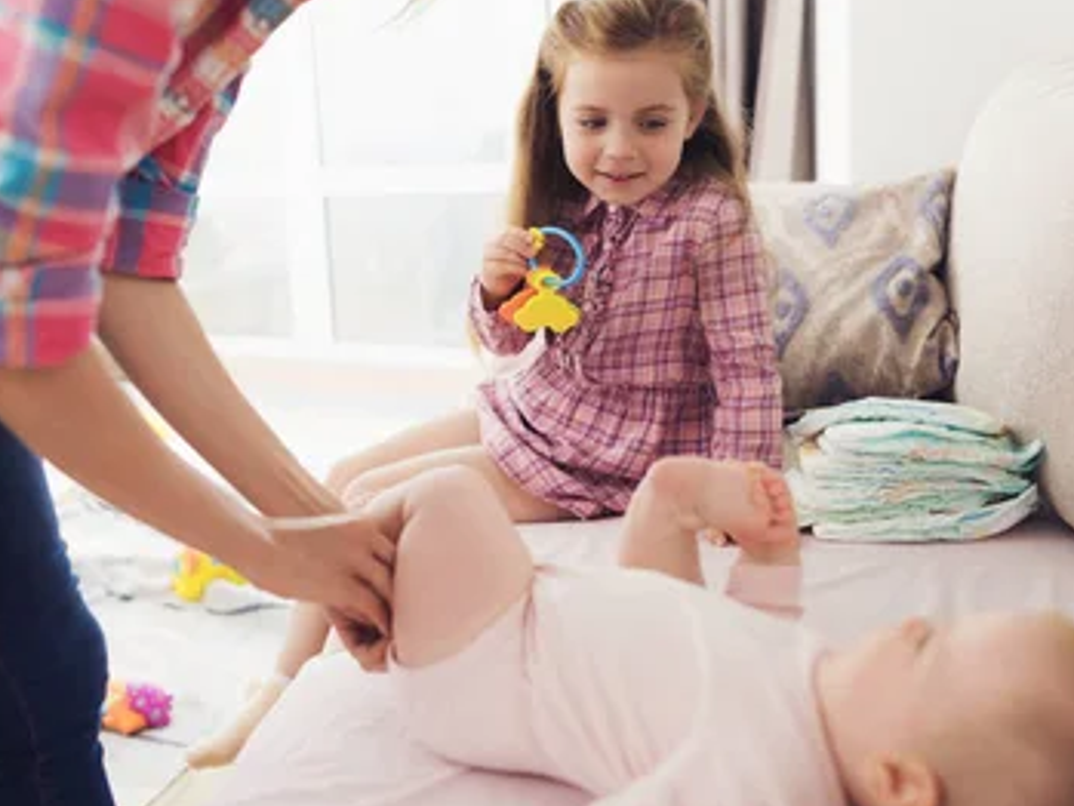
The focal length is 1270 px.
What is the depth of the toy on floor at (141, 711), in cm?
189.9
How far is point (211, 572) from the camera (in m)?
2.352
